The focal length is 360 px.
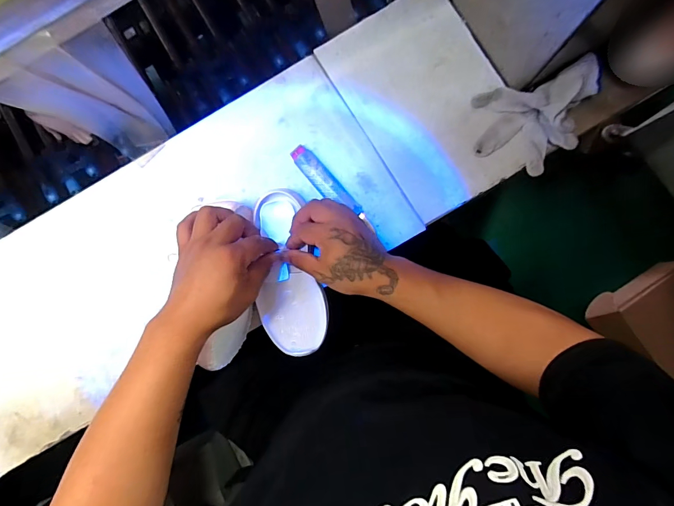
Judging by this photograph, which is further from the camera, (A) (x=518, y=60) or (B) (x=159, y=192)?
(B) (x=159, y=192)

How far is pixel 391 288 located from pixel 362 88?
286 mm

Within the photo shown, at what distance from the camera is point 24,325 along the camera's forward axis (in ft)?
1.68

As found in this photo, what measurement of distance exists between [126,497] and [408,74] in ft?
1.87

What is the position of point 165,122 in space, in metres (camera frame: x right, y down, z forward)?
(-0.239, -0.183, 0.497)

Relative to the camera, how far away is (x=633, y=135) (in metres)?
1.04

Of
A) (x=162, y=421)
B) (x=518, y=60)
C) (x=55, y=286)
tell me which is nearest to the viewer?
(x=162, y=421)

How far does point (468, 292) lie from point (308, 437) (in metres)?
0.22

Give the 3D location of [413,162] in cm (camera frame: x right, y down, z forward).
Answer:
(10.4, -12.2, 48.4)

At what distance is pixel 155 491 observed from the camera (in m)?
0.33

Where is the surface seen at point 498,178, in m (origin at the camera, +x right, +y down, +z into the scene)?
(0.215, -0.100, 0.474)

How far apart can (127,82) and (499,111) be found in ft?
1.53

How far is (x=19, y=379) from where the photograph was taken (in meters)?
0.50

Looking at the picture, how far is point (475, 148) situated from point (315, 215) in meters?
0.24

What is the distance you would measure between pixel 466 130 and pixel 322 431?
41.0cm

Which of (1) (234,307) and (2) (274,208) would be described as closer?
(1) (234,307)

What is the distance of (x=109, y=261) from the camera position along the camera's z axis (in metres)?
0.52

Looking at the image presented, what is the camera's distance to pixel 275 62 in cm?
55.5

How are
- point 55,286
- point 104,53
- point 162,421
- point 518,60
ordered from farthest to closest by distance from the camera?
point 55,286 > point 518,60 > point 104,53 > point 162,421

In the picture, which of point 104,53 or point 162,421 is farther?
point 104,53

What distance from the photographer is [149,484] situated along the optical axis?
319mm

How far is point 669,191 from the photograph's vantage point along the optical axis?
3.351 feet

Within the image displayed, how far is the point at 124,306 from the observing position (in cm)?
52.1
